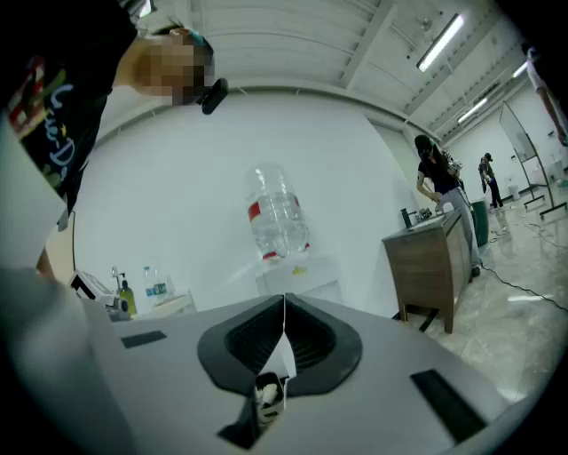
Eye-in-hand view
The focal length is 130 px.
Prompt: What is the distance between the camera and pixel (169, 160)?
Response: ~0.760 meters

Prompt: Distance between pixel (366, 133) and pixel (181, 131) please
Response: ~1.938 meters

Prompt: So how far away from us is pixel (253, 256) in this picture?
Response: ~0.729 meters

Prompt: Estimate the distance from the camera to pixel (181, 131).
Response: ~0.835 meters

Prompt: Pixel (272, 212) and pixel (240, 195): how much farther off is the second one?
Response: ~0.261 meters

Prompt: From the camera, how far is pixel (366, 133)?
Response: ~1.264 meters

Prompt: I'd like to know the distance between pixel (240, 195) and pixel (272, 212).
Response: ~0.372 meters

Prompt: Estimate how far pixel (268, 282) lies from pixel (253, 256) in the physical scene.
Response: ~0.336 meters

